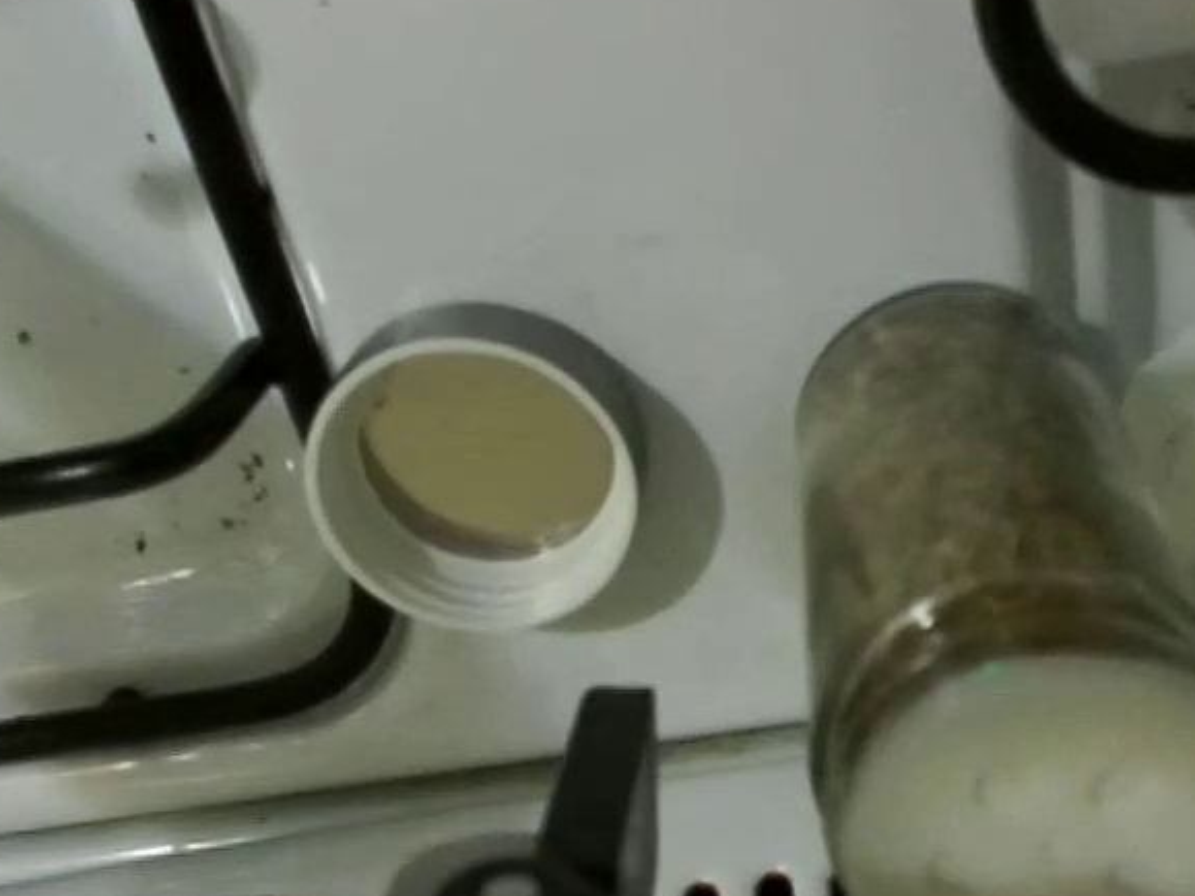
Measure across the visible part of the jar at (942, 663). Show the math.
Real size ≈ 3.7 cm
Endpoints: (813, 703), (1181, 592)
Size in pixels = √((1181 − 813)² + (703 − 592)²) = 384 px
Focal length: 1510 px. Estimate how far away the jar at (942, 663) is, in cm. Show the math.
Distance = focal length × real size / size in pixels = 1510 × 3.7 / 384 = 14.5 cm
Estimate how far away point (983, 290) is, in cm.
20.2
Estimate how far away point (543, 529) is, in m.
0.22
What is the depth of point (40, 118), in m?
0.21
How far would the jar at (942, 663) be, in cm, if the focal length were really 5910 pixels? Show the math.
Distance = focal length × real size / size in pixels = 5910 × 3.7 / 384 = 56.9 cm
